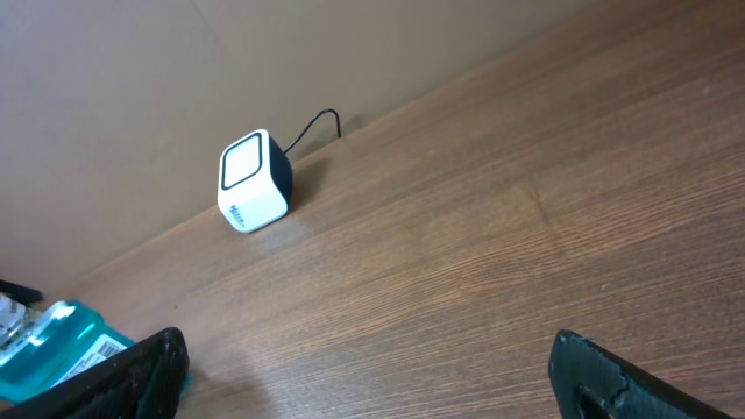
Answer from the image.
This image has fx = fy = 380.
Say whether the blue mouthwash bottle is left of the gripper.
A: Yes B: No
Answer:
A
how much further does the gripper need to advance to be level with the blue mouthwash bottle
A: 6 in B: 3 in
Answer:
A
